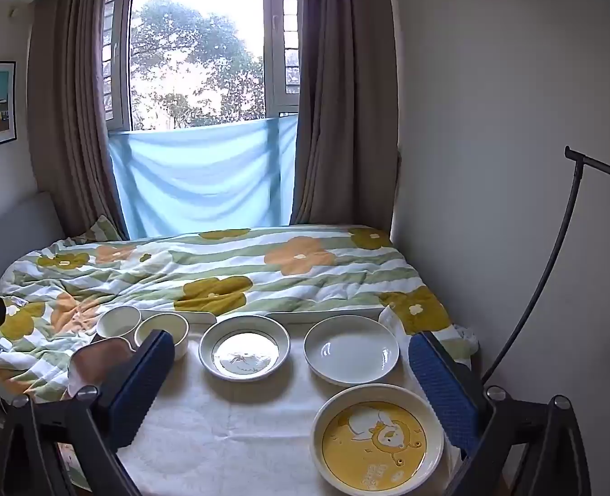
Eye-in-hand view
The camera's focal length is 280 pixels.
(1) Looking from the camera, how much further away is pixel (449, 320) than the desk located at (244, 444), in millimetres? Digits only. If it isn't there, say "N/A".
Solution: 467
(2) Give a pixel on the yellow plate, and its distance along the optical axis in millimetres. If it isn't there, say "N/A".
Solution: (376, 439), 326 millimetres
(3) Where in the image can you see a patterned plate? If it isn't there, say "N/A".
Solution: (244, 348)
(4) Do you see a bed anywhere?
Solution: yes
